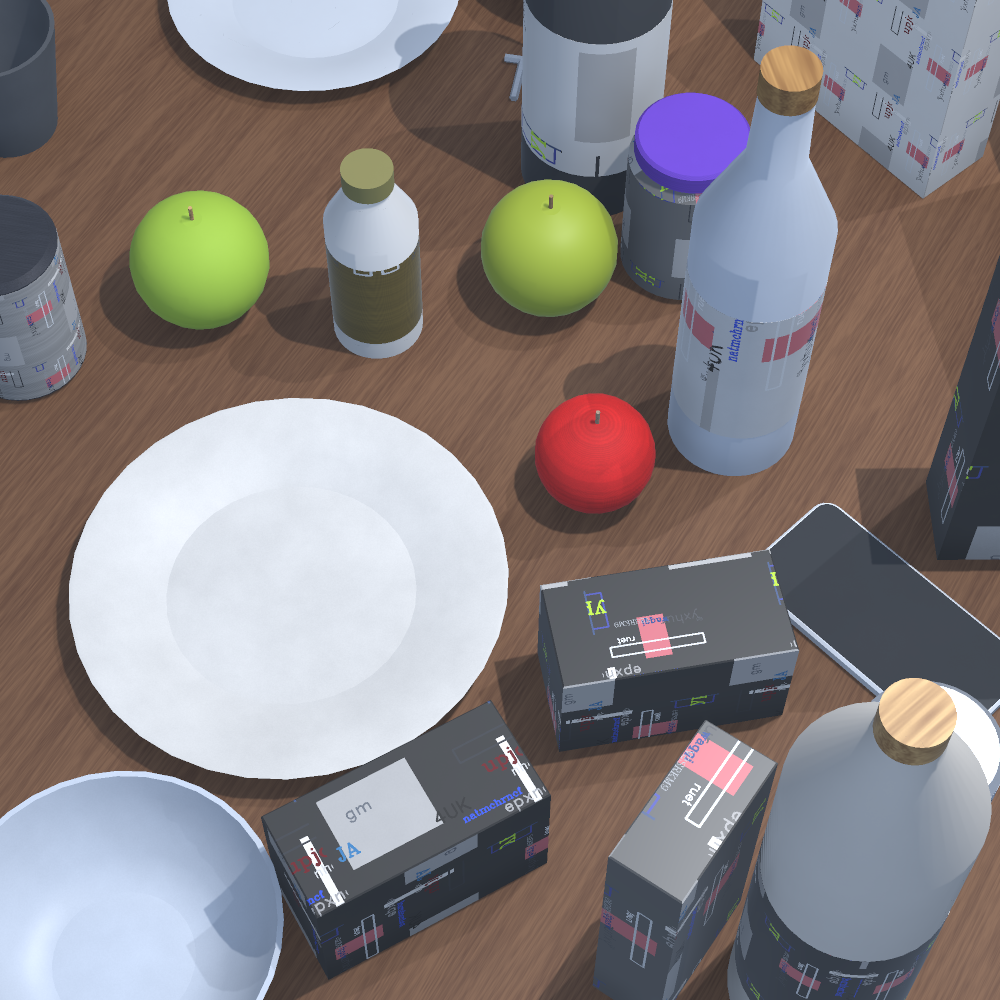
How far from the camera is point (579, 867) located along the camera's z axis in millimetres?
1105

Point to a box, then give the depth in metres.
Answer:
(681, 867), 0.923 metres

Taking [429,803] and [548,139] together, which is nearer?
[429,803]

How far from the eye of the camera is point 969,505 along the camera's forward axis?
1.155 m

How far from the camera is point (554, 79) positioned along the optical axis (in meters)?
1.244

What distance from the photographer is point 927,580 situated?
118.9 cm

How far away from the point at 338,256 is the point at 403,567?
183mm

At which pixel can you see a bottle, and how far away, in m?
(755, 283), 1.081 m

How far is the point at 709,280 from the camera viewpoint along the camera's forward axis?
110.0 centimetres

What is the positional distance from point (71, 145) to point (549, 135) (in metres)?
0.322

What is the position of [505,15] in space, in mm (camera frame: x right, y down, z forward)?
(4, -332, 1434)

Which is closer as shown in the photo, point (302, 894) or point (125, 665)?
point (302, 894)

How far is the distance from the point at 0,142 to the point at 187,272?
0.205 metres

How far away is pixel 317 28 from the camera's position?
142.2 cm

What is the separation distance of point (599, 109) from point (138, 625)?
409 mm

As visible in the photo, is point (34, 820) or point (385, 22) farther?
point (385, 22)

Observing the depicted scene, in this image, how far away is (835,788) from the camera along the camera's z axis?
84.4 cm

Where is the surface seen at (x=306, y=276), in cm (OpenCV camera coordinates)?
(-12.1, -14.0, 131.4)

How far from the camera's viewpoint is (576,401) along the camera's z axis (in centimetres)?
119.2
